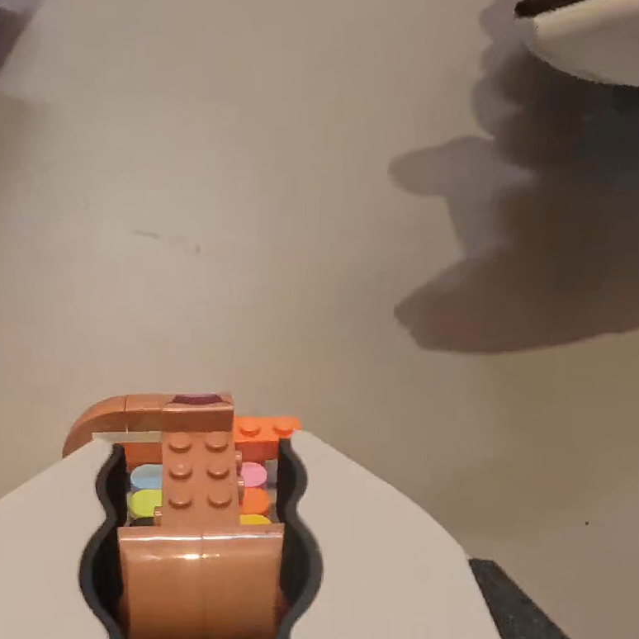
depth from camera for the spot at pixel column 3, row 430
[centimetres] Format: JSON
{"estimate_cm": 15.8}
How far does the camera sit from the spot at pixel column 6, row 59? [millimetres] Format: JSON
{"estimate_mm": 229}
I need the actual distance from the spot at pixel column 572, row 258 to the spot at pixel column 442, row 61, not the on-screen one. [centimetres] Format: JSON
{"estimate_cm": 8.4}
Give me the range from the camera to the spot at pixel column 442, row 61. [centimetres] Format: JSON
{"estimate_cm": 26.4}
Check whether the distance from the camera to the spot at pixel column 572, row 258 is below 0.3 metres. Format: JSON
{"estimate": true}
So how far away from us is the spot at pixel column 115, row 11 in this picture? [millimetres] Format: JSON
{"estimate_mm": 250}
